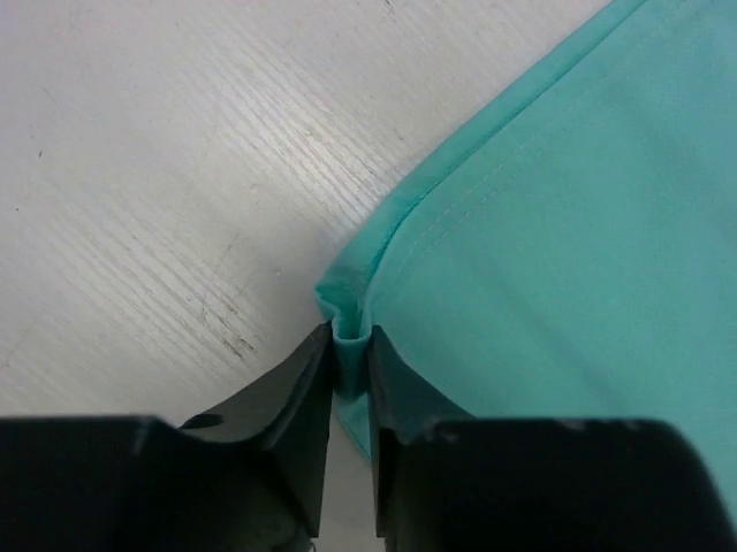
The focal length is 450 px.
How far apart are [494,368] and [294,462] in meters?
0.102

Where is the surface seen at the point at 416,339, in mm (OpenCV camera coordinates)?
(17, 20, 154)

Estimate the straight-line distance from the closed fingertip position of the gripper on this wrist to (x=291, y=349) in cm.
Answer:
2.1

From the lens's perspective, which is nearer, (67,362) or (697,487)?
(697,487)

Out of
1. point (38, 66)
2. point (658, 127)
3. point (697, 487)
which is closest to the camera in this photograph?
point (697, 487)

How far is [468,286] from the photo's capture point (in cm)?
15.4

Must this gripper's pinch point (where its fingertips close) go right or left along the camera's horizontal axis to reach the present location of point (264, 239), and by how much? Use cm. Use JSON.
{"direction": "left", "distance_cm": 2.8}

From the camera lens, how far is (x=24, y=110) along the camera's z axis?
135 millimetres

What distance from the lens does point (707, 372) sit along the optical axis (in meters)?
0.168

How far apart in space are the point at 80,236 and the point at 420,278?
0.109 m

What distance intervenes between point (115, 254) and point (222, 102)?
0.193 ft

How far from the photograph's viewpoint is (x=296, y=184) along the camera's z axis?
5.78 inches

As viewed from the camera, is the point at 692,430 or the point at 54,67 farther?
the point at 692,430

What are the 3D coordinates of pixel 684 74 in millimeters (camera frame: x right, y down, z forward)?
(110, -72, 155)

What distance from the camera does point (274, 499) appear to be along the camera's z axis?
0.198ft

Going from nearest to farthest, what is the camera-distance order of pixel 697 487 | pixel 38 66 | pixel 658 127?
pixel 697 487 → pixel 38 66 → pixel 658 127

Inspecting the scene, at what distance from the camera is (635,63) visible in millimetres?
153

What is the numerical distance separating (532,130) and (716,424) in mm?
133

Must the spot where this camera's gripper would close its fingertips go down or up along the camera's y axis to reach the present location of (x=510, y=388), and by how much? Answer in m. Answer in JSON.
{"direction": "down", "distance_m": 0.021}

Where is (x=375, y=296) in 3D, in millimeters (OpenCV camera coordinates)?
(3, 5, 150)

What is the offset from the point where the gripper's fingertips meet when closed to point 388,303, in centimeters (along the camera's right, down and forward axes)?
(1.2, -1.0, 0.2)

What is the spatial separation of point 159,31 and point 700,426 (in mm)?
234

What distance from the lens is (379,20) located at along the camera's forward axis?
145mm

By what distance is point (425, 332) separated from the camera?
154 millimetres

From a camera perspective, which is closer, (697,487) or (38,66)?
(697,487)

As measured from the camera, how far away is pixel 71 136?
0.451 ft

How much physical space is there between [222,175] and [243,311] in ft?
0.145
